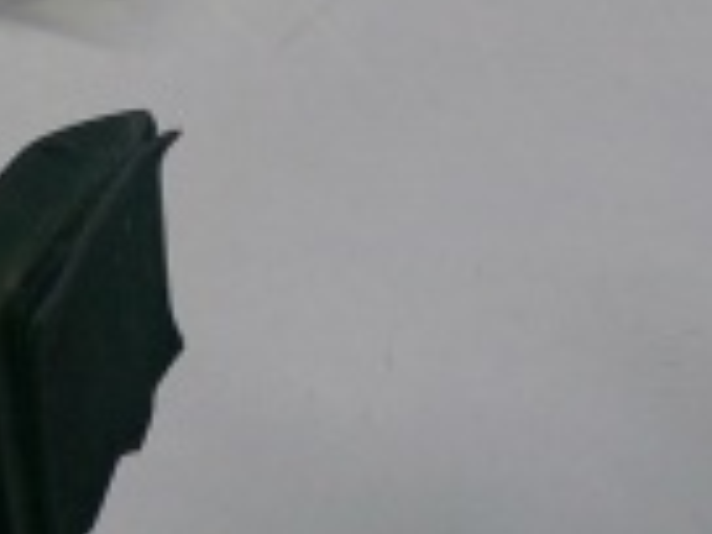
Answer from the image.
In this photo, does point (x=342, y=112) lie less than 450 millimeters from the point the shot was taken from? yep
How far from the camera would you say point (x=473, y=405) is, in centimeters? about 17.2 centimeters
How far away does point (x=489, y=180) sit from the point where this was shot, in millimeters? about 208 millimeters
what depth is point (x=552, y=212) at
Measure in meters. about 0.199 meters
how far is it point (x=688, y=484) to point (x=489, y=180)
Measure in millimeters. about 72 millimeters
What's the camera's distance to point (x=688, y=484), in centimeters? about 15.6 centimeters
